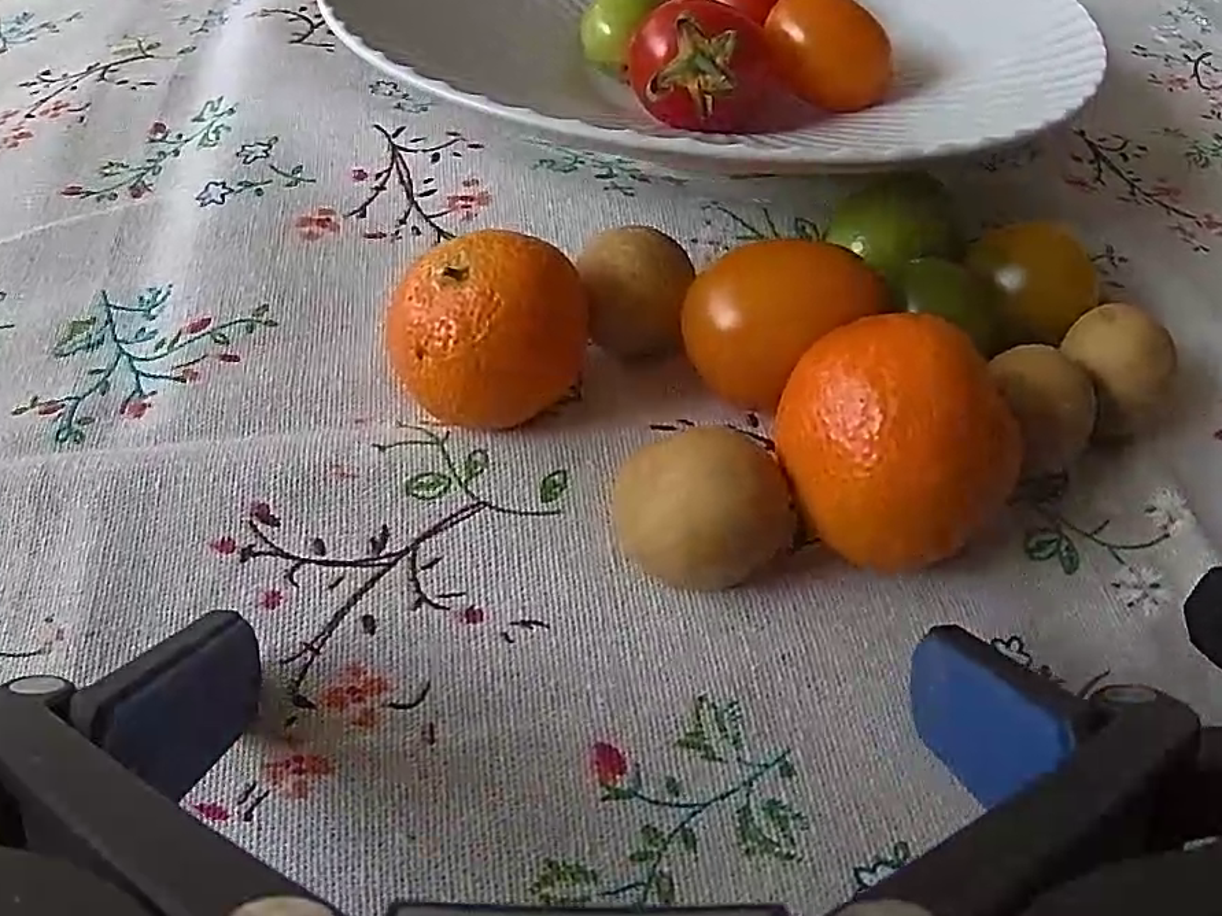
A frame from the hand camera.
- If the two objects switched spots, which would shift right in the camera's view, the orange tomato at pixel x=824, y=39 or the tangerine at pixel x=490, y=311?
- The tangerine
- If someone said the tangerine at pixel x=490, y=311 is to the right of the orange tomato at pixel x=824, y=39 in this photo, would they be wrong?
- Yes
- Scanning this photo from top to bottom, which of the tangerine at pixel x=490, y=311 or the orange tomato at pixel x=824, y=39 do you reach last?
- The tangerine
